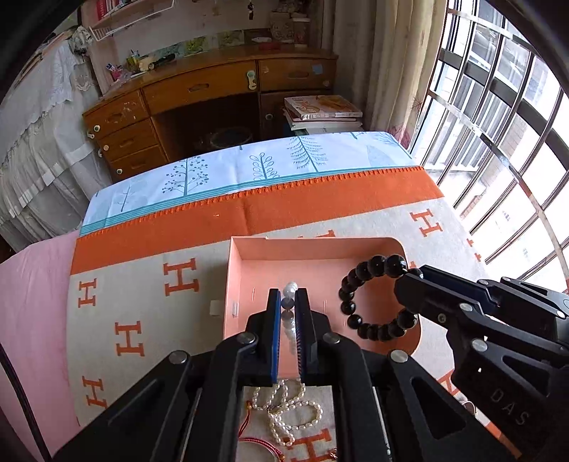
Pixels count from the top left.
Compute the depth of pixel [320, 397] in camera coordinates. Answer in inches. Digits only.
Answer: 6.7
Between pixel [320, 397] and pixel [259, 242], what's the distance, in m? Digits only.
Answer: 0.168
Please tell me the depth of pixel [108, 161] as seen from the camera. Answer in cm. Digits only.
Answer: 80.7
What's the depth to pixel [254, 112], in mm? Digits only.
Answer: 993
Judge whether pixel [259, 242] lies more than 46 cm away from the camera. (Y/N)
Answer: N
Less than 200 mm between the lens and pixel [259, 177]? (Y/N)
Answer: N
